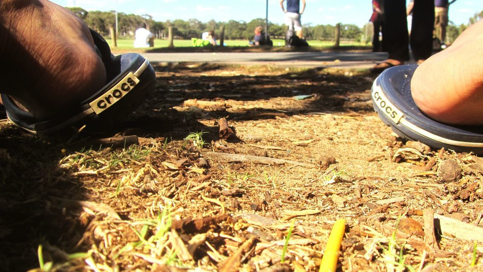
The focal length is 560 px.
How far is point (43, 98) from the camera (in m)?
0.50
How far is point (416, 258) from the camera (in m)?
0.43
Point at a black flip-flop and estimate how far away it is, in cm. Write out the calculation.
Pixel: (102, 103)
Edge pixels: (24, 129), (153, 70)
Size in pixels = √((153 - 24)² + (129 - 70)²) = 142 px
Physical size ≈ 13.0 cm
Distance from the camera = focal length · physical size / size in pixels = 560 · 13.0 / 142 = 51.3 cm
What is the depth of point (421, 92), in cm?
55.8
